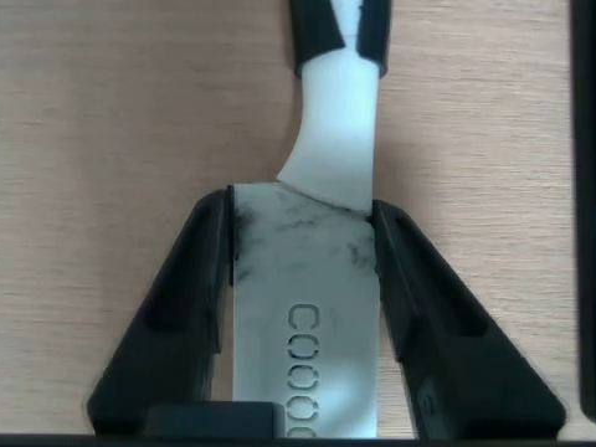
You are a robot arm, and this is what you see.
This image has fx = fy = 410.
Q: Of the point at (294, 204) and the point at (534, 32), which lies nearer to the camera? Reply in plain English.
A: Looks like the point at (294, 204).
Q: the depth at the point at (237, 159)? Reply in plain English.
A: It's about 5.6 inches away.
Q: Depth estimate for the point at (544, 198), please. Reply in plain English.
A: Approximately 6.1 inches.
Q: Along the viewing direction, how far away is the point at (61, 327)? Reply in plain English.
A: 5.1 inches.
